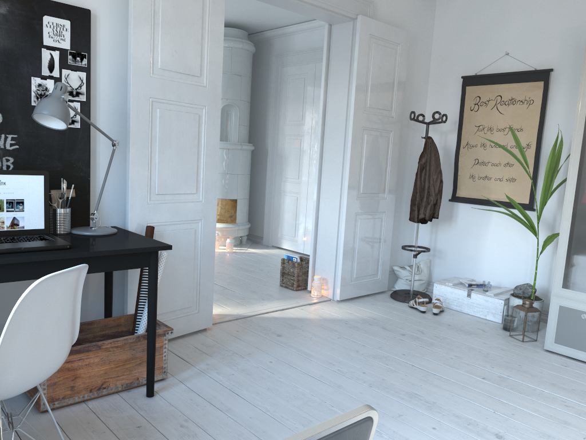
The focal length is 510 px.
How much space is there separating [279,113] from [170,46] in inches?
146

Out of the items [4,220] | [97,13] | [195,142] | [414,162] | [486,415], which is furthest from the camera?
[414,162]

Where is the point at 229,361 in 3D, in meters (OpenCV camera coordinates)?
(-0.37, 0.77, 2.97)

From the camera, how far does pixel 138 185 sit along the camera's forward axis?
288cm

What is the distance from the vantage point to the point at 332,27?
4.27 m

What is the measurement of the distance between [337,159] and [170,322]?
6.45ft

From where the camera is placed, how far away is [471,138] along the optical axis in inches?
179

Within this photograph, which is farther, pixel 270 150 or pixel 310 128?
pixel 270 150

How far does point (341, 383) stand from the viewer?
277 cm

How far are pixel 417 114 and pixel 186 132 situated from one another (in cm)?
258

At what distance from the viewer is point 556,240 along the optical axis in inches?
161

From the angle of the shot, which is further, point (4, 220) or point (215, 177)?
point (215, 177)

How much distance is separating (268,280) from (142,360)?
8.04 ft

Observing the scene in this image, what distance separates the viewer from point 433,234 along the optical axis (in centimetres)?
492

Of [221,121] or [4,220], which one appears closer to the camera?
[4,220]

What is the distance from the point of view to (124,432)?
85.3 inches

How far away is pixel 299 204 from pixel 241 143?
3.49 feet

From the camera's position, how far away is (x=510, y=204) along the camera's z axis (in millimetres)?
4319

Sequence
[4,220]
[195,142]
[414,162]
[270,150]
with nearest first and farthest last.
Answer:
[4,220], [195,142], [414,162], [270,150]

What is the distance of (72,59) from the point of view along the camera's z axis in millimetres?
2654

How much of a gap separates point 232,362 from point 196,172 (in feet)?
3.89

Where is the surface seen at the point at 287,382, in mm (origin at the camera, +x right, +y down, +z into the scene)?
(-29, 828, 2736)

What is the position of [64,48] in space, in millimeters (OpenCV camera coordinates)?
(-1181, -931, 2622)
